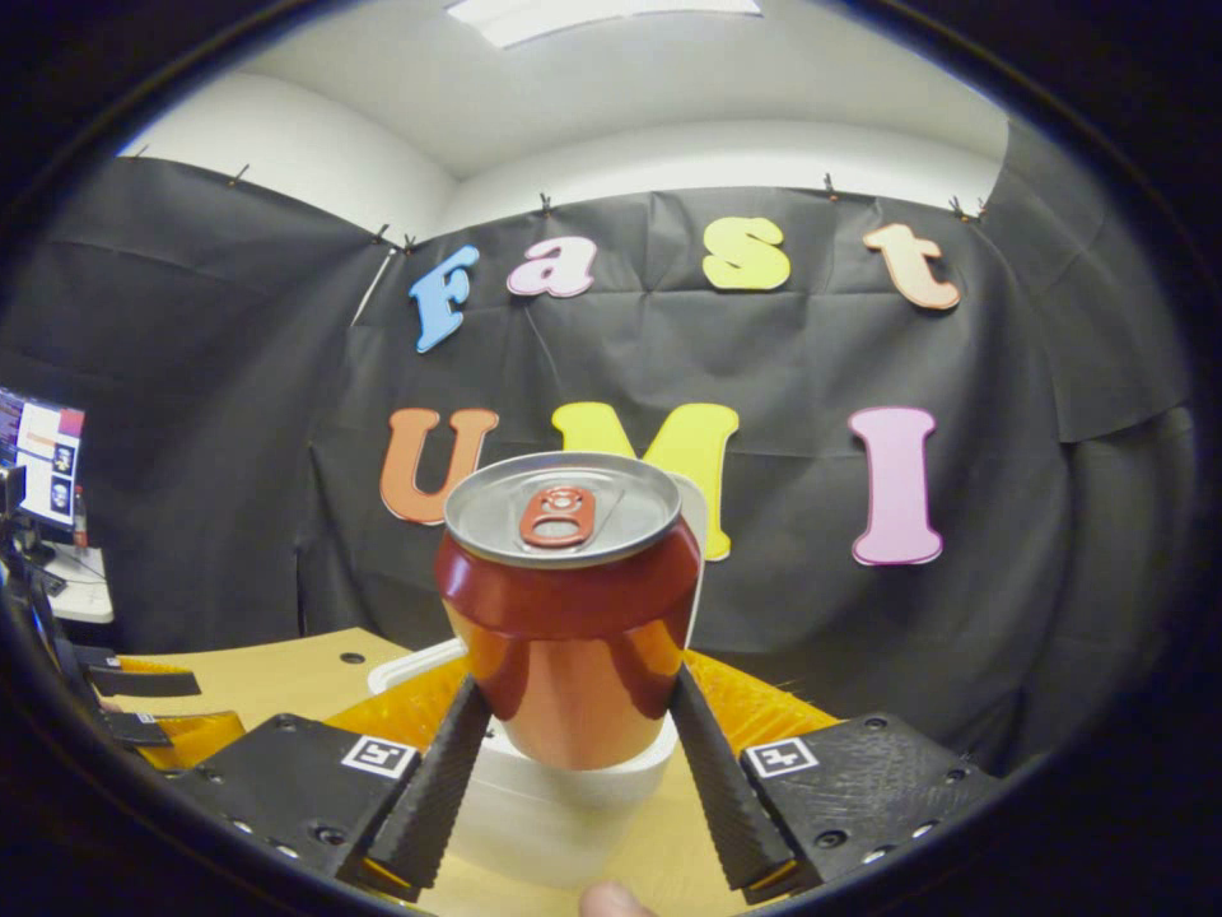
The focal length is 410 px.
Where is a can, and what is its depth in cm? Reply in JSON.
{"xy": [567, 562], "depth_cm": 7.7}
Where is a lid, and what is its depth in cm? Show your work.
Pixel: (556, 511)
Endpoints: (444, 510), (680, 510)
Span in pixels = 680 - 444 = 236 px
True span ≈ 5.5 cm
Depth = focal length · true span / span in pixels = 410 · 5.5 / 236 = 9.6 cm
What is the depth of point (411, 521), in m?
0.87
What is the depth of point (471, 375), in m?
0.91
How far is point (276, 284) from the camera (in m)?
0.77
